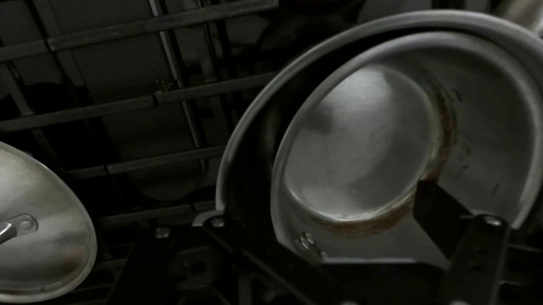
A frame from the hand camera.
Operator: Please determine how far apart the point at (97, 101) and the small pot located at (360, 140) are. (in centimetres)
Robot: roughly 21.3 centimetres
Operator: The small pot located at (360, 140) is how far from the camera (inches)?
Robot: The depth is 9.1 inches.
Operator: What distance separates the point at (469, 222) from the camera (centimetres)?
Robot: The point at (469, 222) sits about 11.8 centimetres away.
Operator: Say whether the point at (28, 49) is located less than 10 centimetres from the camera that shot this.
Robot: No.
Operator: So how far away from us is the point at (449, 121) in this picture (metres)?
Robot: Depth: 0.214 metres.
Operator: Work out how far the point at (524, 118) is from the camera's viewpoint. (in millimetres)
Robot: That's 165 millimetres.
